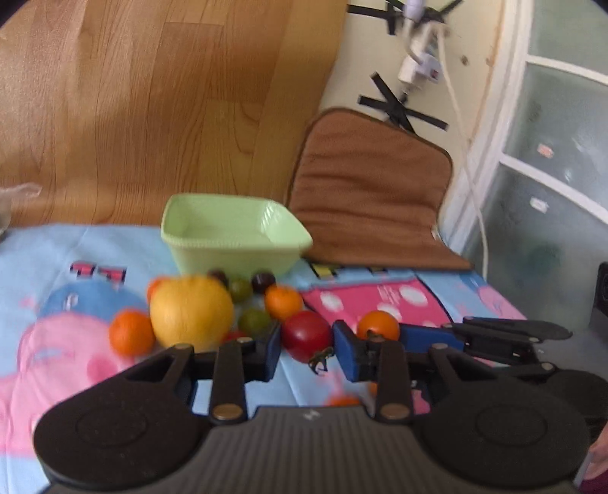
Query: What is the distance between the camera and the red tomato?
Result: Around 14.2cm.
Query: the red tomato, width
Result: I'd estimate 2.7cm.
